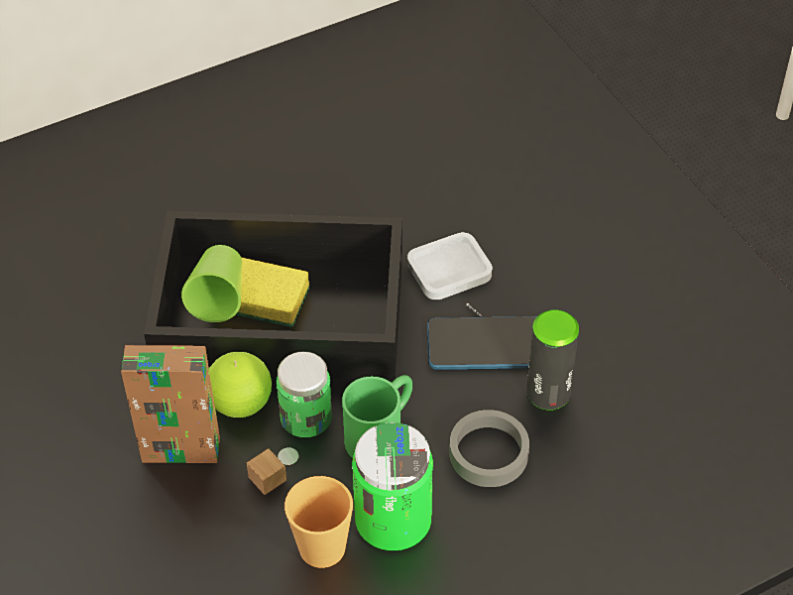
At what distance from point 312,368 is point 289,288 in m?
0.186

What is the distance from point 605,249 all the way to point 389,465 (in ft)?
1.736

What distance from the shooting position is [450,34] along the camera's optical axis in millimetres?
2348

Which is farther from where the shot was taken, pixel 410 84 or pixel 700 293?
pixel 410 84

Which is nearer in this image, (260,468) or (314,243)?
(260,468)

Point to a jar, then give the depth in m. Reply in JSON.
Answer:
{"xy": [393, 486], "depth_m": 1.691}

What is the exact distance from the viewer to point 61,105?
221.9 centimetres

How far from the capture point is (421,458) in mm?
1706

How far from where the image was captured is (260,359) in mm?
1925

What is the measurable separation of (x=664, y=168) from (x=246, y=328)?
2.039 feet

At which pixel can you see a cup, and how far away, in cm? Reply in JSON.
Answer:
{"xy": [319, 514], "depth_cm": 179.0}

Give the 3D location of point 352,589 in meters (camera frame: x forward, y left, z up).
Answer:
(1.762, 0.049, -0.324)

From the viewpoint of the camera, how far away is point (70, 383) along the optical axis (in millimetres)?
1944

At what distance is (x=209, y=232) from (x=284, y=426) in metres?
0.298

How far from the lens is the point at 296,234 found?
2.029 metres

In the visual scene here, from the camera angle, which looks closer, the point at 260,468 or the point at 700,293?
the point at 260,468

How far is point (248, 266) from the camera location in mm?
2016

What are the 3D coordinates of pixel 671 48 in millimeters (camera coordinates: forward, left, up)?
(3608, -625, 566)

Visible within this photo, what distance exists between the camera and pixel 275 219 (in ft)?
6.605
